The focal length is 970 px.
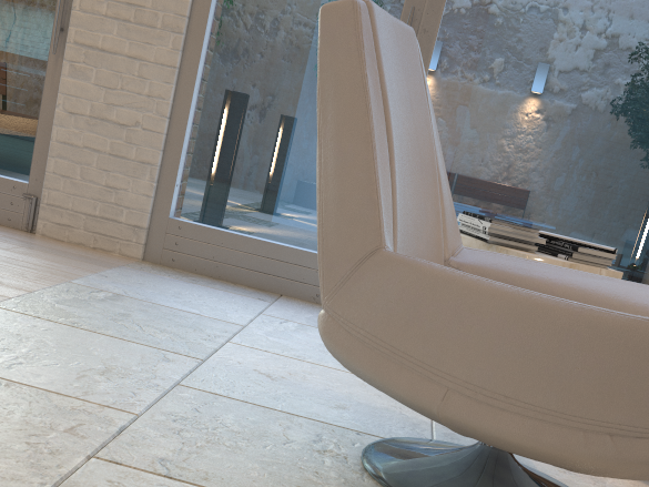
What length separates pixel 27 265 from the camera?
376 cm

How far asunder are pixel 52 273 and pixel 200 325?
2.37ft

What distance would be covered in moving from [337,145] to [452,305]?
459 millimetres

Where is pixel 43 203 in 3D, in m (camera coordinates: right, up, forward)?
(-1.34, 0.19, 4.62)

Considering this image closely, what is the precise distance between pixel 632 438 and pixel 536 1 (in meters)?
3.12

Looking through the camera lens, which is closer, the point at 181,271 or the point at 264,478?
the point at 264,478

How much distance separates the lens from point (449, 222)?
2.54 meters

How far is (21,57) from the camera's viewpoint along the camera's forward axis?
184 inches

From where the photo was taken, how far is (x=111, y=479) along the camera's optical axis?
1.74 meters

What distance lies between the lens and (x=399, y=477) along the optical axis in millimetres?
2107

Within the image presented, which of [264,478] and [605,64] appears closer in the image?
[264,478]

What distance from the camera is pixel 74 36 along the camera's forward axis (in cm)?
455

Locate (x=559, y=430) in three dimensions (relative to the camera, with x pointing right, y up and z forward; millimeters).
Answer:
(409, -326, 1692)

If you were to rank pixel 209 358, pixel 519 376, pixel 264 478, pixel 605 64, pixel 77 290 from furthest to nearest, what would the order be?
pixel 605 64, pixel 77 290, pixel 209 358, pixel 264 478, pixel 519 376

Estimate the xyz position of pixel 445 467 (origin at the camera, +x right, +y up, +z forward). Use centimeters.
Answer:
(27, -50, 216)

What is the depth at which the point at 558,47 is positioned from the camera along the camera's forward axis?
4.45 m

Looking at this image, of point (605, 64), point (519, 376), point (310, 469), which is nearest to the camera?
point (519, 376)

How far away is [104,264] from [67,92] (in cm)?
88

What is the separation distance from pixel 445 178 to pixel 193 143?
2.29 meters

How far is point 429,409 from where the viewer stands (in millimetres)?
1824

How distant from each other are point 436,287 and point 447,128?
2.74 meters

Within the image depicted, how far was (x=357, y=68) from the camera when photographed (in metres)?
2.10
